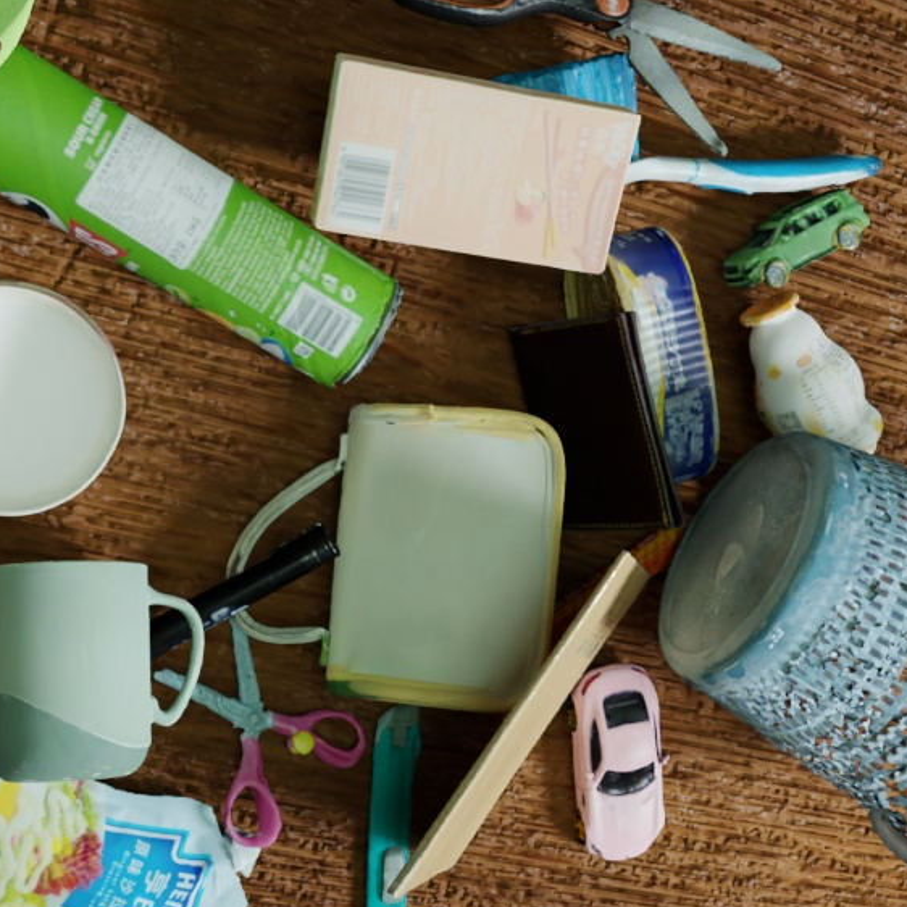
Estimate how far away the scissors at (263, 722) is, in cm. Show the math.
Opposite edges: (229, 627), (366, 738)
Real span parallel to the image plane ≈ 9.7 cm
Span in pixels = √((366 - 229)² + (738 - 627)²) = 176 px
Focal length ≈ 1480 px
Depth = focal length · real span / span in pixels = 1480 · 9.7 / 176 = 81.6 cm
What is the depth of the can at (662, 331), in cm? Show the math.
Opposite edges: (569, 272), (703, 477)
Real span parallel to the image plane ≈ 13.8 cm
Span in pixels = √((703 - 569)² + (477 - 272)²) = 245 px
Depth = focal length · real span / span in pixels = 1480 · 13.8 / 245 = 83.4 cm
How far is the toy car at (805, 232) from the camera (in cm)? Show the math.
Opposite edges: (724, 279), (863, 206)
Real span parallel to the image plane ≈ 9.2 cm
Span in pixels = √((863 - 724)² + (279 - 206)²) = 157 px
Depth = focal length · real span / span in pixels = 1480 · 9.2 / 157 = 86.7 cm
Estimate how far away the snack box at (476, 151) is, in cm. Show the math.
Opposite edges: (322, 141), (622, 195)
Real span parallel to the image plane ≈ 15.6 cm
Span in pixels = √((622 - 322)² + (195 - 141)²) = 305 px
Depth = focal length · real span / span in pixels = 1480 · 15.6 / 305 = 75.7 cm
